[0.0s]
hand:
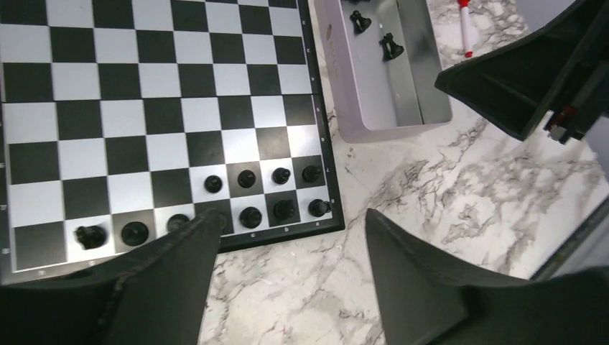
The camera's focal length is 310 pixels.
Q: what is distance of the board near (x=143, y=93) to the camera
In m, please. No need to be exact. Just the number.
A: 0.27
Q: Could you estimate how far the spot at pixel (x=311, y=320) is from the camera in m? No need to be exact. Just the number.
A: 0.31
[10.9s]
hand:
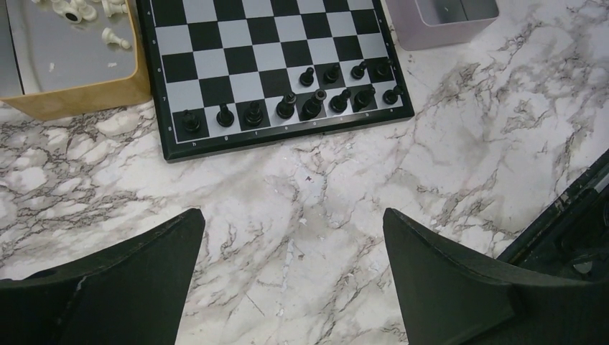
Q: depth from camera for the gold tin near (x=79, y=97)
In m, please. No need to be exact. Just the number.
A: 0.28
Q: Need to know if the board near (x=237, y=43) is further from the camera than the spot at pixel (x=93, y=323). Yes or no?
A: Yes.
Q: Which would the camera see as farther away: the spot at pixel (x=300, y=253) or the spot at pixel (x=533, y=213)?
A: spot at pixel (x=533, y=213)
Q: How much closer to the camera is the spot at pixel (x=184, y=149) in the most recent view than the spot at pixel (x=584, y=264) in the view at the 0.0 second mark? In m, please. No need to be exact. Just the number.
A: 0.14
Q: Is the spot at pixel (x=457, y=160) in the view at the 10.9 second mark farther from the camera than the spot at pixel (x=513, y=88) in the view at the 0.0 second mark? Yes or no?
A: Yes.
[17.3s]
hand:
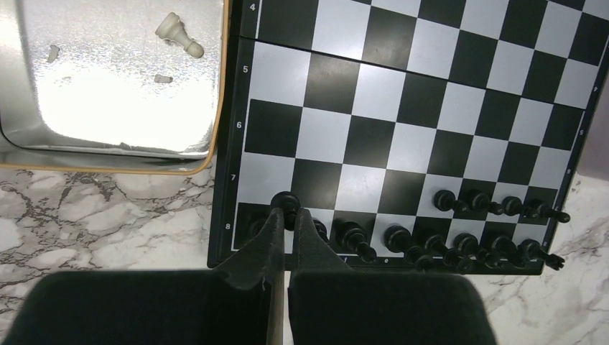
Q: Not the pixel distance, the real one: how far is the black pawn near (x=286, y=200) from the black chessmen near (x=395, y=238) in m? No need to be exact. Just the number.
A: 0.10
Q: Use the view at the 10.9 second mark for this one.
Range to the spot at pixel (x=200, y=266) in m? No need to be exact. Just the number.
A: 0.31
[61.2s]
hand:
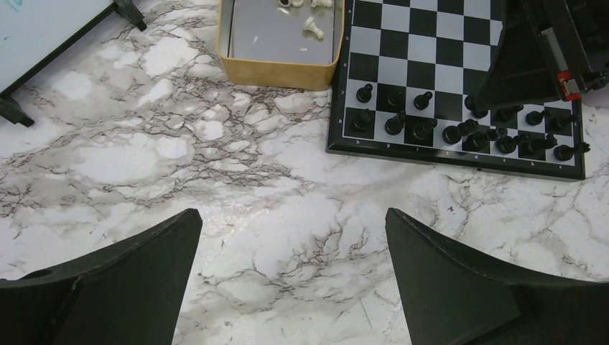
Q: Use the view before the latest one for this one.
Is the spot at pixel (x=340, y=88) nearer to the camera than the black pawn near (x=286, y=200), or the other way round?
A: black pawn near (x=286, y=200)
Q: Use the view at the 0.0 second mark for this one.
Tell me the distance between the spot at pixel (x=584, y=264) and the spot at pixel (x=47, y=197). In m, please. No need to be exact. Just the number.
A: 0.64
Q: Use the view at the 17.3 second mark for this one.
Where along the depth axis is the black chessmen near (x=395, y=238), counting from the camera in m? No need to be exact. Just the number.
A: 0.22
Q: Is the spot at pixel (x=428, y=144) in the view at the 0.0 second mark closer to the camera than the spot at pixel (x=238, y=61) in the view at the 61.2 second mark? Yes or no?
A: No.
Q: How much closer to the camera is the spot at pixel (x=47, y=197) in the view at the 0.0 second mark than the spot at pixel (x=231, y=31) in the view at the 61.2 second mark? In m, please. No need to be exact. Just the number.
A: 0.10
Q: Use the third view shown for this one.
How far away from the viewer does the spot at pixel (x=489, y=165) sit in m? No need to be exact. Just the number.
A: 0.23
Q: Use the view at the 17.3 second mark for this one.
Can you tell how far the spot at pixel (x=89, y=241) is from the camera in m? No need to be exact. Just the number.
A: 0.19
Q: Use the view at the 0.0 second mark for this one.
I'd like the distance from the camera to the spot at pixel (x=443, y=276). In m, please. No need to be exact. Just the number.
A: 0.07
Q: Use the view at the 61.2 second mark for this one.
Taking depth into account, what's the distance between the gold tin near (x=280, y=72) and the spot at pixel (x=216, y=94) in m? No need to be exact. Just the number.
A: 0.08
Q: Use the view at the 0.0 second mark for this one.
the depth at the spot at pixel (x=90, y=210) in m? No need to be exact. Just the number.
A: 0.24
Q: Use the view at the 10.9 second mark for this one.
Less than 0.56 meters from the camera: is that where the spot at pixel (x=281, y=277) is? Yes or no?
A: Yes.
